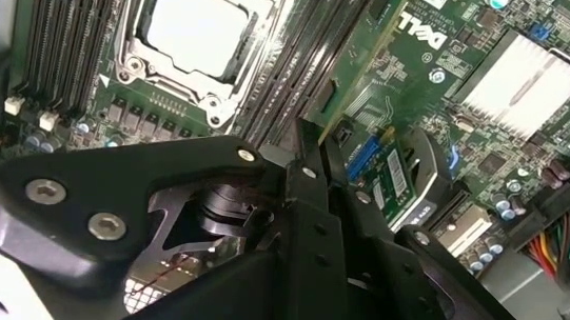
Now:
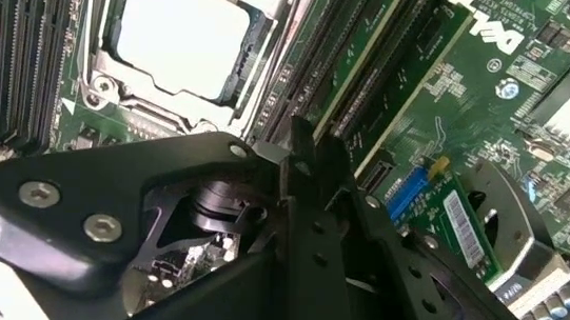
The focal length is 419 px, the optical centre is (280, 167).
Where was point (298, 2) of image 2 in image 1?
[282, 7]
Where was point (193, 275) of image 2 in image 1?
hidden
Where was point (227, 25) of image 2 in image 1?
[229, 22]
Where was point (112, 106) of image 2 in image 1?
[139, 81]
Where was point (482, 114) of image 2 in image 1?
[419, 94]
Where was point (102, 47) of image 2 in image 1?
[135, 35]
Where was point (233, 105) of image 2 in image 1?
[232, 83]
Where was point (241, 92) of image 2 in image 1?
[239, 72]
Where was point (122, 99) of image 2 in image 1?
[148, 76]
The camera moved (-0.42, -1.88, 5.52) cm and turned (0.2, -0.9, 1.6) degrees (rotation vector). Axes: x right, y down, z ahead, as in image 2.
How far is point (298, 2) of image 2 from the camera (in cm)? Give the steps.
Match in image 1: (282, 7)
Lens distortion: small
Corrected for the turn = (282, 7) rotated by (-0.2, 0.9, -1.6) degrees = (284, 9)
Disparity in x = 284 - 298 = -14 px
Pixels from centre = 284 - 280 = 4 px
Depth = (focal length × move right - pixels from centre × move ahead) / disparity = (419 × (-0.42) - 4 × 5.52) / (-14) = (-175.98 - 22.08) / (-14) = -198.06 / (-14) = 14.1 cm
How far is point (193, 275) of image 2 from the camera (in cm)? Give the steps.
Match in image 1: hidden, so can't triangulate
Depth by eye ≈ 23.4 cm
